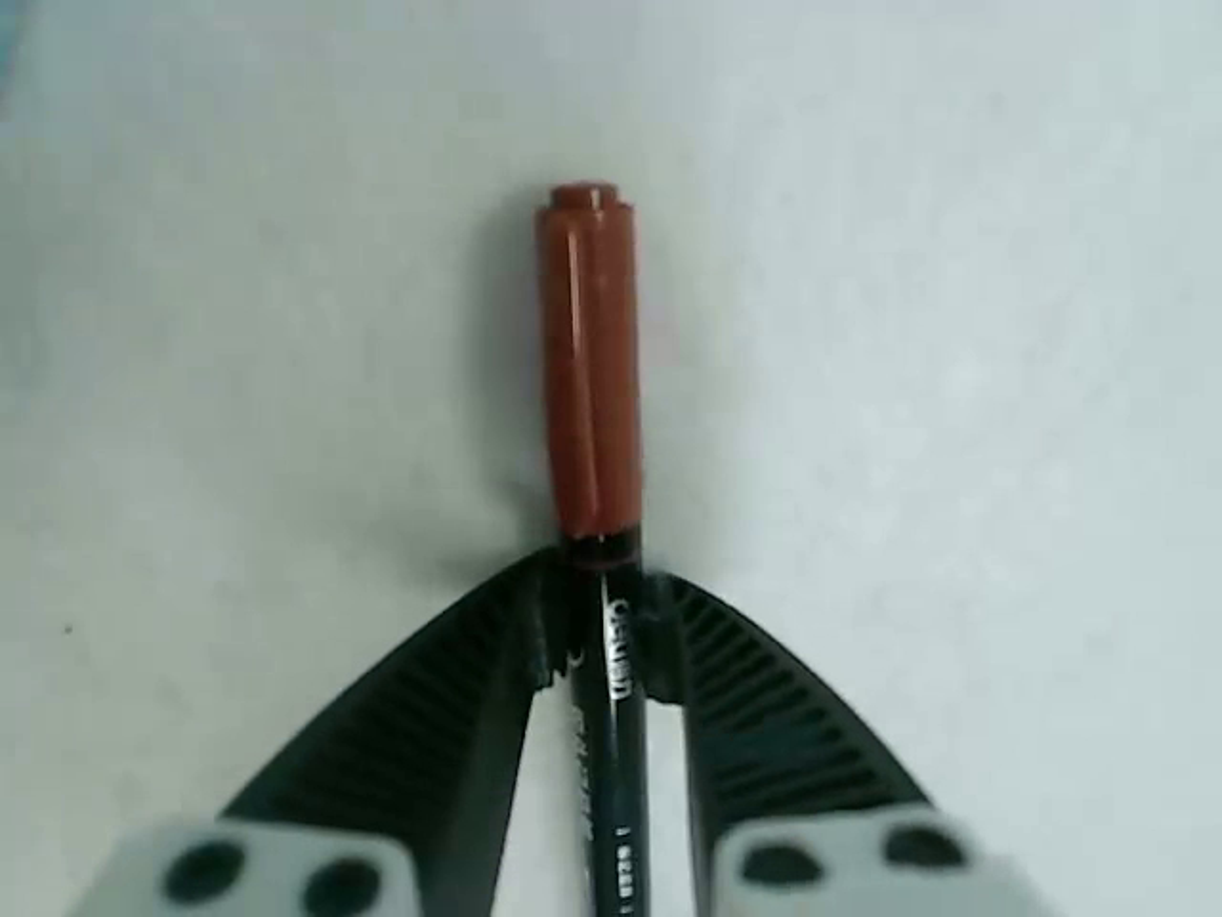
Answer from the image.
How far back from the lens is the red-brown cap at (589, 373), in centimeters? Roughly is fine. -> 12 centimeters
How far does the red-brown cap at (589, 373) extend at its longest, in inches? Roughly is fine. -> 2 inches
